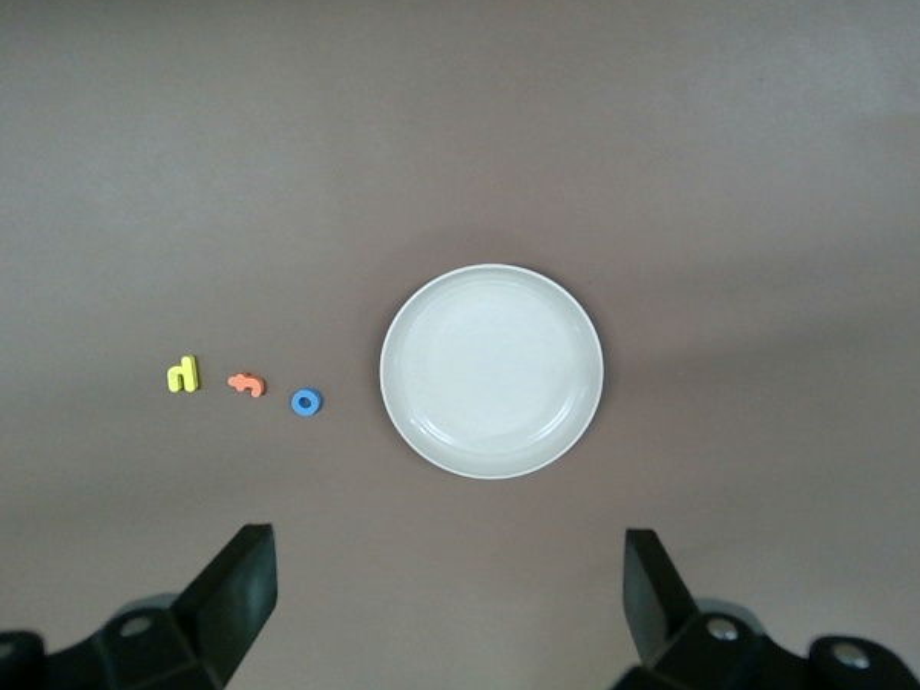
**How much farther forward along the tool axis is the plate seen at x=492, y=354 than the fingertips? Give it in mm.**
Approximately 382 millimeters.

**Need the left-right offset of the plate wrt the fingertips. Give it in mm.**
13 millimeters to the right.

